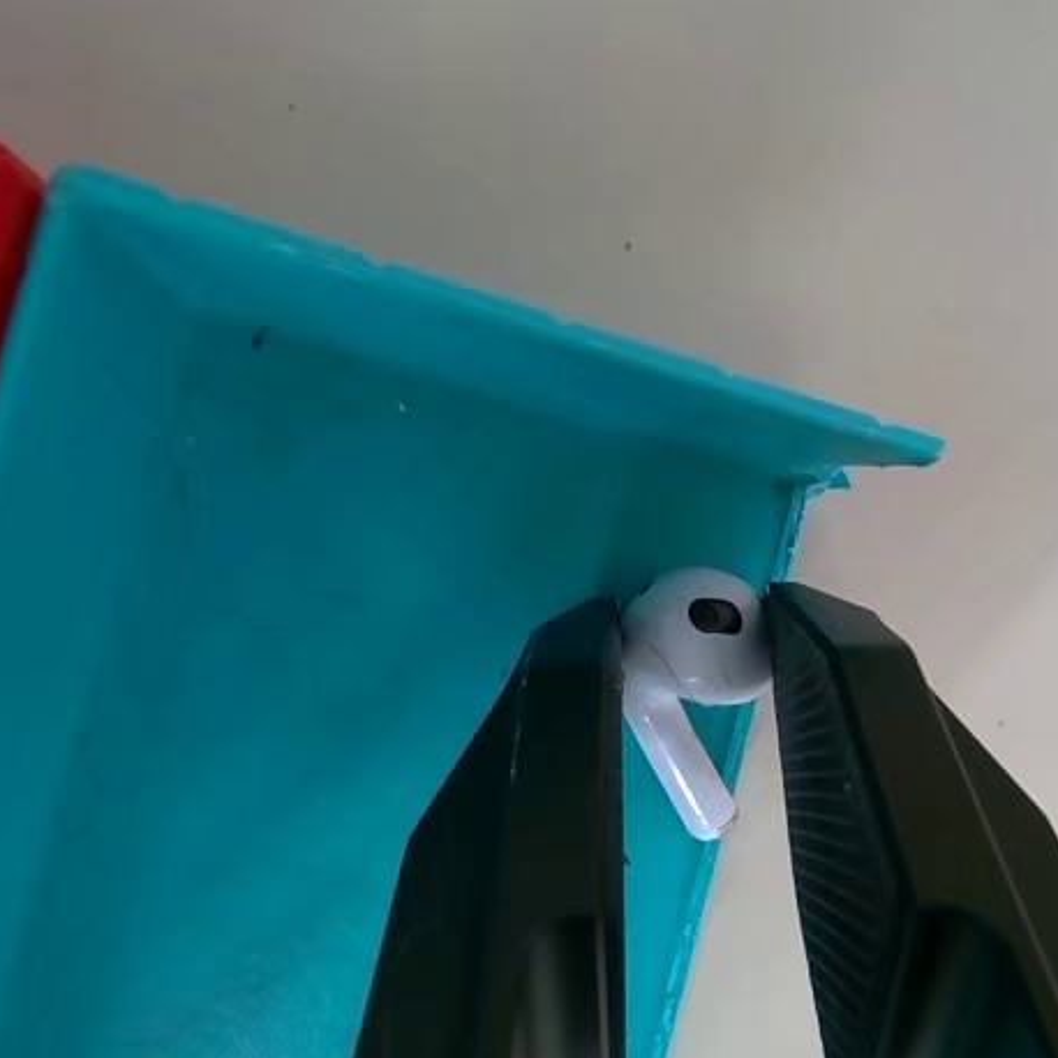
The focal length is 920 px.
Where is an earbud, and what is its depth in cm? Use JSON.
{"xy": [691, 629], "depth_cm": 9.9}
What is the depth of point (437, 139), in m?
0.108
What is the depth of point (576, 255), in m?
0.112
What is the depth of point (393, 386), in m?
0.108
